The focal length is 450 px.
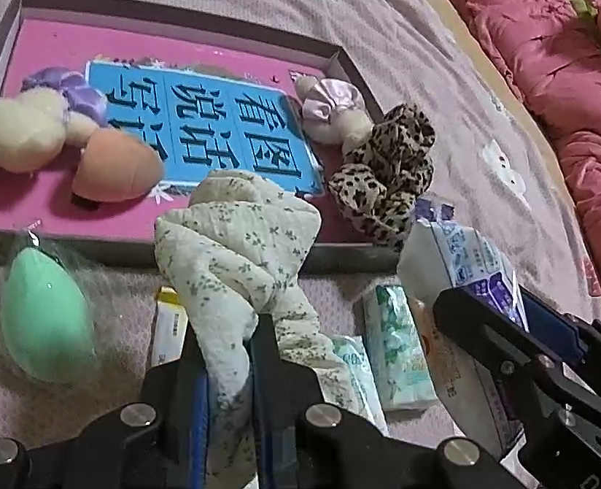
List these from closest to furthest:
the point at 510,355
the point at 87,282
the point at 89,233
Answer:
the point at 510,355, the point at 87,282, the point at 89,233

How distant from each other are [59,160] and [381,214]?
0.199 m

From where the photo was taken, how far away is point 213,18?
343mm

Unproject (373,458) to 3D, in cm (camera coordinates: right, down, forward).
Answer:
(1.3, 3.6, 7.0)

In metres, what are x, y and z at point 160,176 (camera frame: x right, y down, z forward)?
(-0.078, -0.037, 0.240)

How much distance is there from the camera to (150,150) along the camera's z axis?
0.227 meters

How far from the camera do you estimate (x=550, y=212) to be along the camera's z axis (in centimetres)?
53.4

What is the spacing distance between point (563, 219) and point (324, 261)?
17.58 inches

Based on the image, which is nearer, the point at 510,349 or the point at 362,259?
the point at 510,349

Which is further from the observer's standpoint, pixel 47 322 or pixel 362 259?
pixel 362 259

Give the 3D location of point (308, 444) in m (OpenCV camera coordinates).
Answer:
(0.002, 0.037, 0.078)

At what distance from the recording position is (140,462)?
7.0 cm

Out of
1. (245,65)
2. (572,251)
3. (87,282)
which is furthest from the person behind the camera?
(572,251)

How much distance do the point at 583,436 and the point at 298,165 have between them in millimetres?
267

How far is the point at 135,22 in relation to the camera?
1.038ft

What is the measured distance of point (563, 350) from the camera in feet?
0.537

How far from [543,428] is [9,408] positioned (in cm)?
20.3

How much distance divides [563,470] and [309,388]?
0.077 metres

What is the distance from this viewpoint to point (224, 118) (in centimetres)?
31.4

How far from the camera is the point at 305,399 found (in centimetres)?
9.0

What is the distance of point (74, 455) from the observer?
0.063m

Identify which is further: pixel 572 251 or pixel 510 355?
pixel 572 251

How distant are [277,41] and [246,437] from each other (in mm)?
365
